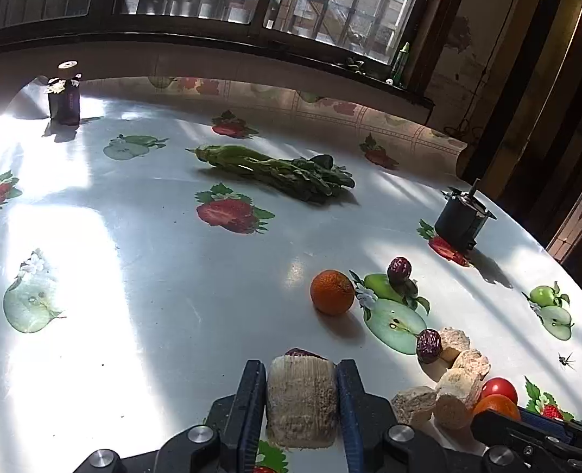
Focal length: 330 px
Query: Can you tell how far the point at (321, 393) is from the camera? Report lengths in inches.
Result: 3.9
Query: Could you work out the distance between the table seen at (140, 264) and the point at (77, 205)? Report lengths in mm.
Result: 110
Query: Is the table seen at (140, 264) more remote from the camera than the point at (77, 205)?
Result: No.
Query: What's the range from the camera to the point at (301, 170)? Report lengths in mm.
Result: 377
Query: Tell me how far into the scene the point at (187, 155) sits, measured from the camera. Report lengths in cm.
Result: 40.1
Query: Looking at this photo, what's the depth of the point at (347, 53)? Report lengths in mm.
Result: 1198
